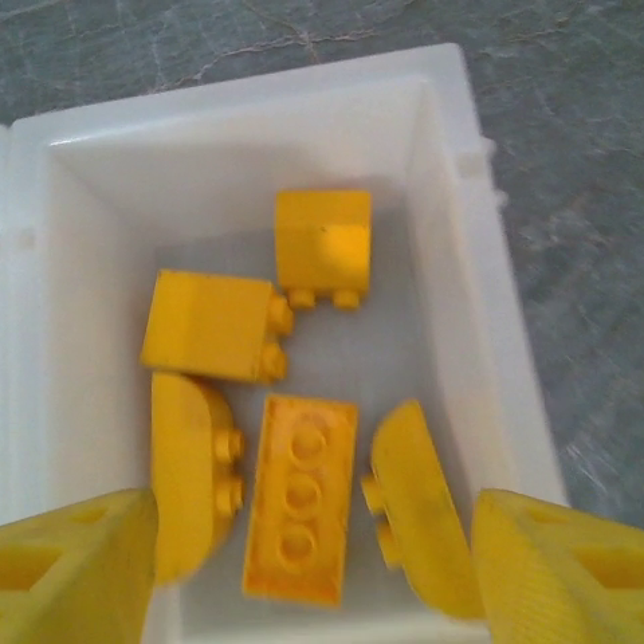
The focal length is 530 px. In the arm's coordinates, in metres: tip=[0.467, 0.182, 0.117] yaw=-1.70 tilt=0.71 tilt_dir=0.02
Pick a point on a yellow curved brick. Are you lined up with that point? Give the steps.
Yellow curved brick: pixel (423, 540)
Going straight down, the gripper lands at: (347, 484)
Offset right in the picture ≈ 0.023 m
Offset up in the picture ≈ -0.014 m
Picture right, in the arm's axes = (cos(yaw), sin(yaw)) = (cos(-1.70), sin(-1.70)) = (-0.129, -0.992)
Picture up, in the arm's axes = (-sin(yaw), cos(yaw)) = (0.992, -0.129)
Move = offset right * picture right + offset up * picture up = 0.023 * (-0.129, -0.992) + (-0.014) * (0.992, -0.129) = (-0.017, -0.021) m
Target = tip + move = (0.467, 0.182) + (-0.017, -0.021) = (0.450, 0.161) m
Distance to move = sqrt((-0.017)^2 + (-0.021)^2) = 0.027 m
Lined up (within 0.02 m)? 0.027 >= 0.02, so no
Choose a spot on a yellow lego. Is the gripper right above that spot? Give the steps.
Yellow lego: pixel (301, 506)
Going straight down, the gripper lands at: (347, 484)
Offset right in the picture ≈ -0.015 m
Offset up in the picture ≈ -0.007 m
Picture right, in the arm's axes = (cos(yaw), sin(yaw)) = (cos(-1.70), sin(-1.70)) = (-0.129, -0.992)
Picture up, in the arm's axes = (-sin(yaw), cos(yaw)) = (0.992, -0.129)
Move = offset right * picture right + offset up * picture up = -0.015 * (-0.129, -0.992) + (-0.007) * (0.992, -0.129) = (-0.005, 0.016) m
Target = tip + move = (0.467, 0.182) + (-0.005, 0.016) = (0.462, 0.198) m
Distance to move = sqrt((-0.005)^2 + 0.016^2) = 0.017 m
Lined up (within 0.02 m)? 0.017 < 0.02, so yes
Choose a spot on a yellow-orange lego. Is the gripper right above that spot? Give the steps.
Yellow-orange lego: pixel (215, 325)
Going straight down, the gripper lands at: (347, 484)
Offset right in the picture ≈ -0.040 m
Offset up in the picture ≈ 0.049 m
Picture right, in the arm's axes = (cos(yaw), sin(yaw)) = (cos(-1.70), sin(-1.70)) = (-0.129, -0.992)
Picture up, in the arm's axes = (-sin(yaw), cos(yaw)) = (0.992, -0.129)
Move = offset right * picture right + offset up * picture up = -0.040 * (-0.129, -0.992) + 0.049 * (0.992, -0.129) = (0.054, 0.033) m
Target = tip + move = (0.467, 0.182) + (0.054, 0.033) = (0.521, 0.215) m
Distance to move = sqrt(0.054^2 + 0.033^2) = 0.063 m
Lined up (within 0.02 m)? 0.063 >= 0.02, so no
